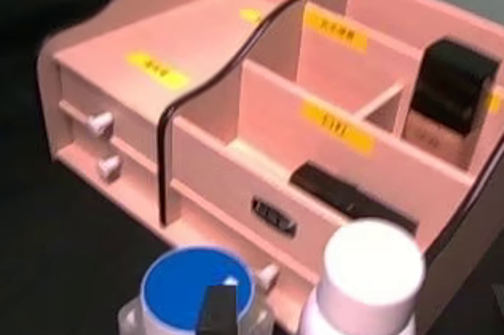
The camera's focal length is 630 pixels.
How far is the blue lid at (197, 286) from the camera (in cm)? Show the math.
Real size ≈ 5.2 cm
Opposite edges: (144, 305), (248, 270)
Apparent size = sqrt((248 - 144)^2 + (305 - 270)^2) = 110 px
Depth = focal length * real size / apparent size = 630 * 5.2 / 110 = 29.8 cm
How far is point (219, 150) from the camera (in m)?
0.337
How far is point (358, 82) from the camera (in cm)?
41.5
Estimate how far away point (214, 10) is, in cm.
48.1
